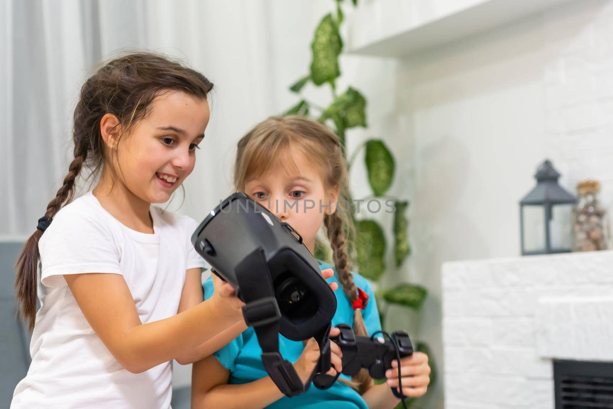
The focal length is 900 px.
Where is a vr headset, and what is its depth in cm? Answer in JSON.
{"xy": [270, 282], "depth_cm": 101.3}
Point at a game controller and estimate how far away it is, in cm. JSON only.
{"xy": [367, 354], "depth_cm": 126.7}
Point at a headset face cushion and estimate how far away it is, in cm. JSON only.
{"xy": [301, 295], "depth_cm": 109.0}
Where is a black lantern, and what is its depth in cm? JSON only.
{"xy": [546, 215], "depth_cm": 223.4}
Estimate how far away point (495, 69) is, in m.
2.637
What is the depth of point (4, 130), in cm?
189.8
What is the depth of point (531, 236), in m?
2.335
